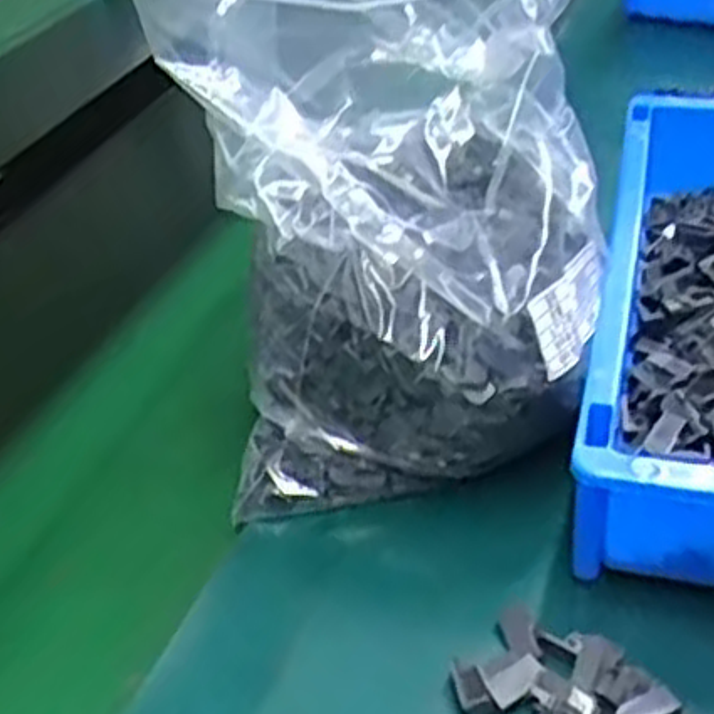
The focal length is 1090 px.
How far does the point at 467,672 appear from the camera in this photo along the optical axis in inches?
14.67

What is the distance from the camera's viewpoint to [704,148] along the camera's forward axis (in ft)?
1.97

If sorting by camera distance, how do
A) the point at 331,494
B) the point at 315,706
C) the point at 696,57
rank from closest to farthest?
the point at 315,706 < the point at 331,494 < the point at 696,57

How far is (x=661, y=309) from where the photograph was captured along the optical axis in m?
0.50

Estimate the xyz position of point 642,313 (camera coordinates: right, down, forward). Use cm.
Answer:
(13.0, -2.0, 49.8)

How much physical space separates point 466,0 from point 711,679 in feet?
0.95

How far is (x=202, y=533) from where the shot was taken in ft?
1.46

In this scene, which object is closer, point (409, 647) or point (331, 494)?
point (409, 647)

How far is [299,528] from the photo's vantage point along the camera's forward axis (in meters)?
0.45

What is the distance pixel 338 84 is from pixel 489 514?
0.20 meters

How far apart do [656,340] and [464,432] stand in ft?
0.38

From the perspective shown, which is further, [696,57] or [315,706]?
[696,57]

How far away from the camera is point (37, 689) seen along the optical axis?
0.39 m

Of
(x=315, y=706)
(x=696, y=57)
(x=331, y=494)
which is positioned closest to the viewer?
(x=315, y=706)

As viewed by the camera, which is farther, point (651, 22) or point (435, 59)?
point (651, 22)

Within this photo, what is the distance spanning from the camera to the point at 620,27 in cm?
87.6

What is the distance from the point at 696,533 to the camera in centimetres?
37.6

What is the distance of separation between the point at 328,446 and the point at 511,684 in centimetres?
12.2

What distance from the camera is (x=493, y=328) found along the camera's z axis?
38.6 centimetres

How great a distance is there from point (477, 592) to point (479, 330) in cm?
10.1

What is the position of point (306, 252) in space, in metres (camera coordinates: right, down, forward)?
(-0.019, -0.040, 0.417)

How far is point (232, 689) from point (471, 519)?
0.394ft

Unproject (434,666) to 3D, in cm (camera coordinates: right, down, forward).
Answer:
(2.8, 11.1, 39.4)
